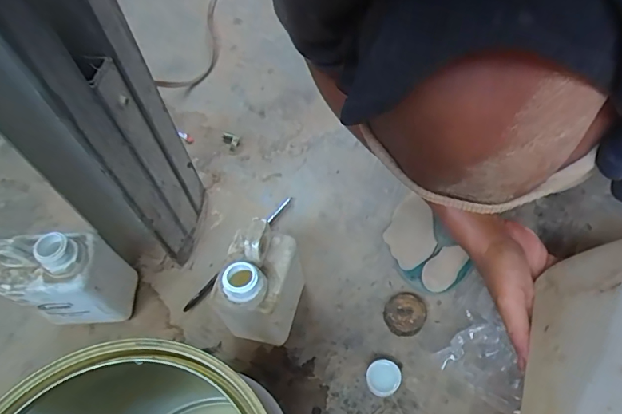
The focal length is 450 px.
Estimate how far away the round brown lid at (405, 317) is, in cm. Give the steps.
Opposite edges: (405, 291), (405, 336)
Actual span ≈ 5.0 cm
Span in the image = 336 - 291 = 45 px
Depth = focal length × actual span / span in the image = 450 × 5.0 / 45 = 50.0 cm
